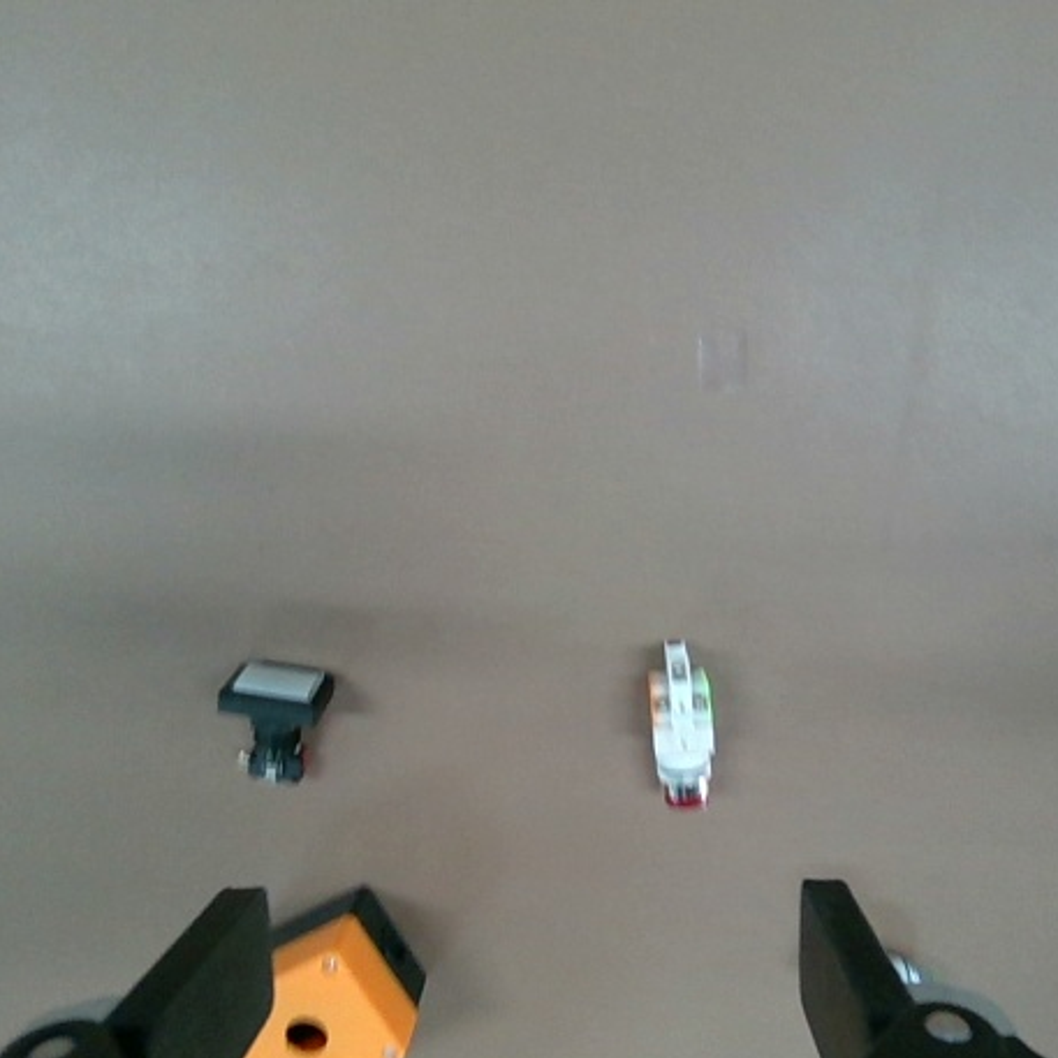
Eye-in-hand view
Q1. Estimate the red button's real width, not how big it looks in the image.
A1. I'd say 1.2 in.

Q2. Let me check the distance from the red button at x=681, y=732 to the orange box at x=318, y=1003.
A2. The distance is about 8.9 in.

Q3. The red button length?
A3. I'd say 3.3 in.

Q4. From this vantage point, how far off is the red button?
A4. It's 17.5 in away.

